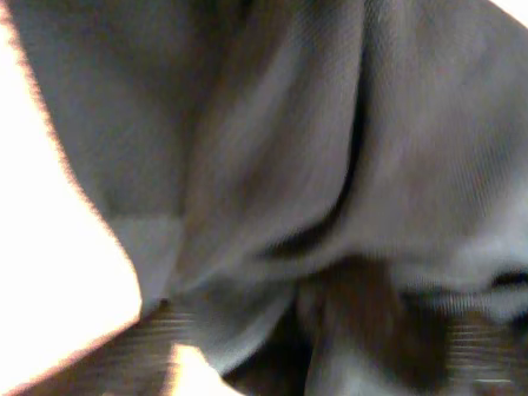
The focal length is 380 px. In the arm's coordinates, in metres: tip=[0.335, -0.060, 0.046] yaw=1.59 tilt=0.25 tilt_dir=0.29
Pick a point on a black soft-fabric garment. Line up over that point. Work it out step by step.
Black soft-fabric garment: pixel (394, 199)
Going straight down, the gripper lands at: (315, 260)
Error right in the image ≈ 0.022 m
Error up in the image ≈ 0.018 m
Image right, in the arm's axes = (cos(yaw), sin(yaw)) = (cos(1.59), sin(1.59)) = (-0.019, 1.000)
Image up, in the arm's axes = (-sin(yaw), cos(yaw)) = (-1.000, -0.019)
Move = error right · image right + error up · image up = 0.022 · (-0.019, 1.000) + 0.018 · (-1.000, -0.019) = (-0.018, 0.022) m
Goal = tip + move = (0.335, -0.060) + (-0.018, 0.022) = (0.317, -0.038) m
Length of the move = √((-0.018)² + 0.022²) = 0.028 m
Lined up before the move (within 0.02 m)? 0.028 ≥ 0.02, so no
